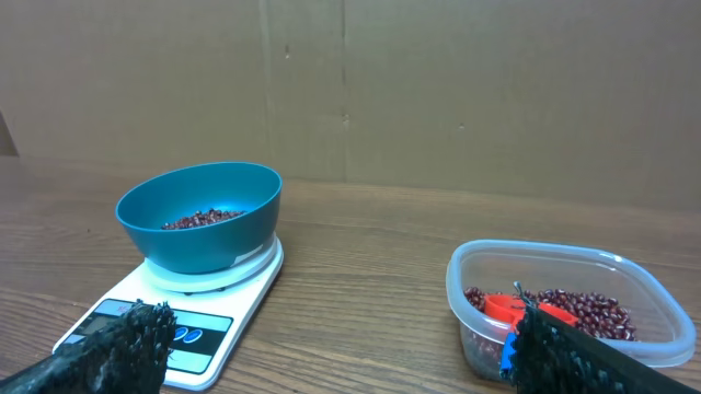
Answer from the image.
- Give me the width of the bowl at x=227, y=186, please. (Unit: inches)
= 5.4
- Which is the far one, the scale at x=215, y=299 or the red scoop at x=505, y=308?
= scale
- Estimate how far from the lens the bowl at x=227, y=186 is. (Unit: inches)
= 18.0
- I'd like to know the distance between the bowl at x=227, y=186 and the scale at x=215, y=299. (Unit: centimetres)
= 16.2
